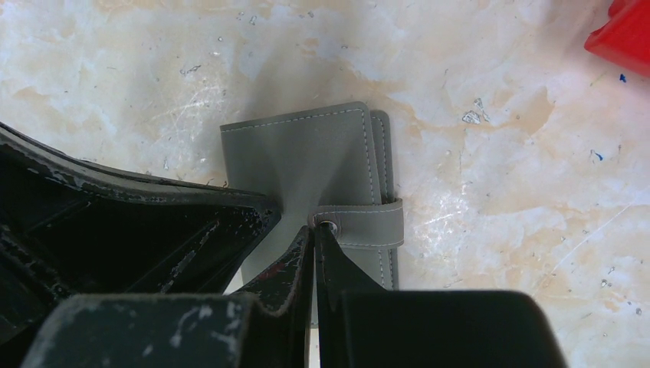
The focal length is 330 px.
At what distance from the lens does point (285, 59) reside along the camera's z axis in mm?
161

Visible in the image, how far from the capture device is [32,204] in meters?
0.076

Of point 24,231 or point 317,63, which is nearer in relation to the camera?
point 24,231

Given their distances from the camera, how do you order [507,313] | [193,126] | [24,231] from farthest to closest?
1. [193,126]
2. [24,231]
3. [507,313]

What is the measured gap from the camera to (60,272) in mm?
83

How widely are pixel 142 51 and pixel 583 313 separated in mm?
259

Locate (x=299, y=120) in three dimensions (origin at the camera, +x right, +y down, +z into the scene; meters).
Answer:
(-0.013, -0.032, 0.161)

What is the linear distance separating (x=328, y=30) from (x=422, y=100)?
0.183 ft

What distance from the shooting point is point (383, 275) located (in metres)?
0.167

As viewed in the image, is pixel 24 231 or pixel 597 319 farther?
pixel 597 319

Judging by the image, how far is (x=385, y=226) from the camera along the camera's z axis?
6.12 inches

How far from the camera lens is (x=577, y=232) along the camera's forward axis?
0.156m

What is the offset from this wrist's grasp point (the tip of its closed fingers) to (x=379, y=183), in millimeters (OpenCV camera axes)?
(30, -22, 9)

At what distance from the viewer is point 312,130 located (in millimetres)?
159

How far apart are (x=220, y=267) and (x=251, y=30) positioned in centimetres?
11.3

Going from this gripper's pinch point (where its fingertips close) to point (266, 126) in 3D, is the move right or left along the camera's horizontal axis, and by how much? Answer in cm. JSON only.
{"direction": "left", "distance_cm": 2.5}

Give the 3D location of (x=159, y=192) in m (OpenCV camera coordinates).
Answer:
(-0.053, 0.002, 0.104)

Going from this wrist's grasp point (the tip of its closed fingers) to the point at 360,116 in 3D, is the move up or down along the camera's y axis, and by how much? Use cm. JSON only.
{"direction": "up", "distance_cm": 5.3}

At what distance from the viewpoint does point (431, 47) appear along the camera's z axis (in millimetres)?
152

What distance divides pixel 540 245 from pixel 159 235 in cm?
16.7

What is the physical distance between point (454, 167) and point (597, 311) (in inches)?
3.93

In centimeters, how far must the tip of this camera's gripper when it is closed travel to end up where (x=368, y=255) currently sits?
3.3

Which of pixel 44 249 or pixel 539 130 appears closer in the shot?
pixel 44 249

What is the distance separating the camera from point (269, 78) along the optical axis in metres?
0.164

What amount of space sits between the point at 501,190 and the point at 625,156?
0.179 ft

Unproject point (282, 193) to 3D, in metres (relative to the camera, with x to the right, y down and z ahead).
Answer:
(-0.021, 0.004, 0.166)

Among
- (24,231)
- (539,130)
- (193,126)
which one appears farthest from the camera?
(193,126)
